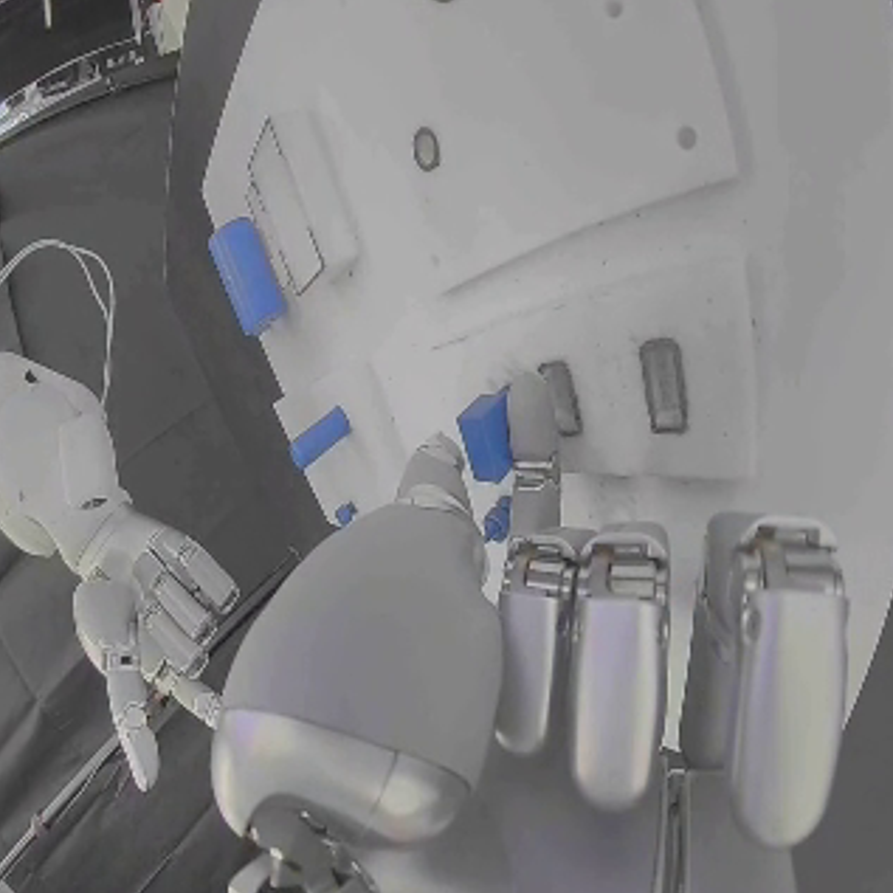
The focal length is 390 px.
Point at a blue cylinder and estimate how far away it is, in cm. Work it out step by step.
Pixel: (238, 249)
Edges: (227, 225), (267, 325)
Apparent size = √((267 − 227)² + (325 − 225)²) = 108 px
Physical size ≈ 5.9 cm
Distance = focal length × physical size ÷ apparent size = 390 × 5.9 ÷ 108 = 21.3 cm
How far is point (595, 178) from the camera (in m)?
0.084
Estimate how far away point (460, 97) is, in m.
0.094
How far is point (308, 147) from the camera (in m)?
0.143
